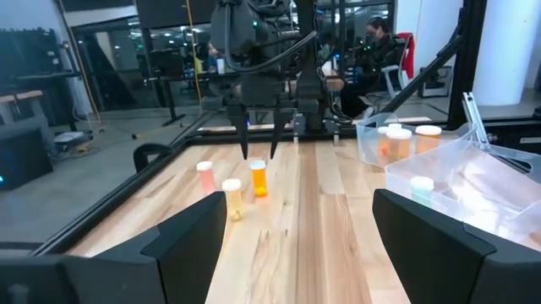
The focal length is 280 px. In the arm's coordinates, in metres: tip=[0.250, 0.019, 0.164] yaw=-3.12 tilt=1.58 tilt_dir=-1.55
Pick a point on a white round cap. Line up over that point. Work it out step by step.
White round cap: pixel (232, 184)
Where the gripper would land: below the image
Error right in the image ~ -0.082 m
Error up in the image ~ 0.273 m
Image right, in the arm's axes = (cos(yaw), sin(yaw)) = (cos(-3.12), sin(-3.12)) = (-1.000, -0.022)
Image up, in the arm's axes = (-sin(yaw), cos(yaw)) = (0.022, -1.000)
Move = error right * image right + error up * image up = -0.082 * (-1.000, -0.022) + 0.273 * (0.022, -1.000) = (0.088, -0.271) m
Target = tip + move = (0.250, 0.019) + (0.088, -0.271) = (0.338, -0.252) m
Length of the move = sqrt(0.088**2 + (-0.271)**2) = 0.285 m
Lined up before the move (within 0.02 m)? 0.285 >= 0.02, so no
